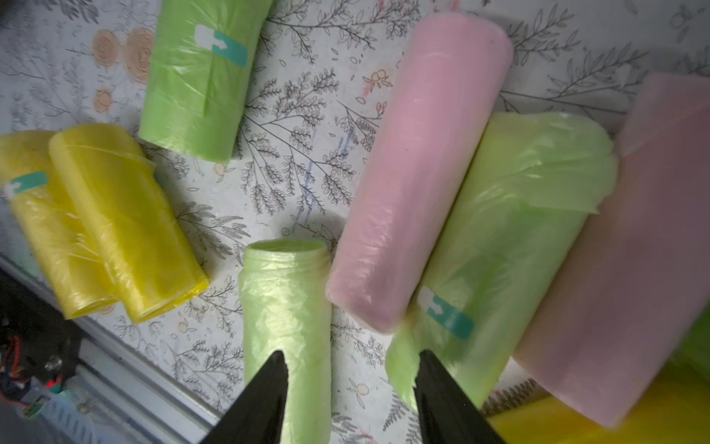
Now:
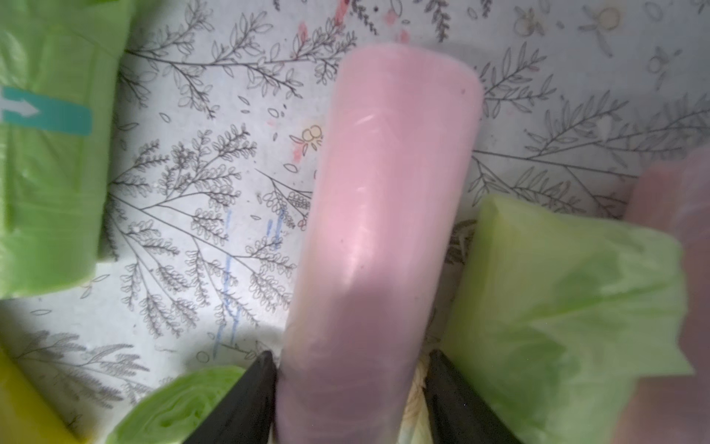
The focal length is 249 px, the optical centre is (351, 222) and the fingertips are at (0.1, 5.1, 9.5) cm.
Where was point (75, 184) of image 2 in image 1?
[234, 96]
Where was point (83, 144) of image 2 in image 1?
[241, 72]
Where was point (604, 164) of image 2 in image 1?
[619, 105]
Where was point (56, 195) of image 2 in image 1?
[225, 100]
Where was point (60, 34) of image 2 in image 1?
[243, 1]
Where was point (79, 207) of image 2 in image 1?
[232, 111]
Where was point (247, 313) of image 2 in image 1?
[318, 204]
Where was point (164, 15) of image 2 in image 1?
out of view
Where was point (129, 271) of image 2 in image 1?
[247, 166]
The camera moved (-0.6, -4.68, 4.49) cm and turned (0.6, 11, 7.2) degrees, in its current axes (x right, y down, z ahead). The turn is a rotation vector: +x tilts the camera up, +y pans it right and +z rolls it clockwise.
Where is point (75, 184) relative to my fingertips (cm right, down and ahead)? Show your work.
Same point in image 1: (234, 96)
Lens distortion: small, but non-square pixels can throw off triangulation
Depth ≈ 9.4 cm
Right of the camera ≈ -10.5 cm
Down from the camera ≈ -1.3 cm
Offset = (right, down, depth) − fingertips = (-10.5, -1.3, 9.4) − (0.1, 5.1, 9.5) = (-10.6, -6.4, -0.1) cm
Would the fingertips close on that exact spot? no
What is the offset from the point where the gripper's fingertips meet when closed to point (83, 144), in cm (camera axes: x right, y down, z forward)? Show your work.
Same point in image 1: (241, 72)
Lens distortion: small
Without the rotation = (241, 72) rotated by (-0.6, -11, -7.2) degrees = (158, 77)
Shift in x = 158 − 83 = 75 px
Pixels from centre = 158 − 351 = -193 px
Depth = (focal length × move right − pixels from centre × move ahead) ÷ shift = (249 × (-0.6) − (-193) × 4.49) ÷ 75 = (-149.4 − (-866.57)) ÷ 75 = 717.17 ÷ 75 = 9.6 cm
Right of the camera ≈ -10.4 cm
Down from the camera ≈ -2.8 cm
Offset = (right, down, depth) − fingertips = (-10.4, -2.8, 9.6) − (0.1, 5.1, 9.5) = (-10.5, -7.9, 0.1) cm
Would the fingertips close on that exact spot? no
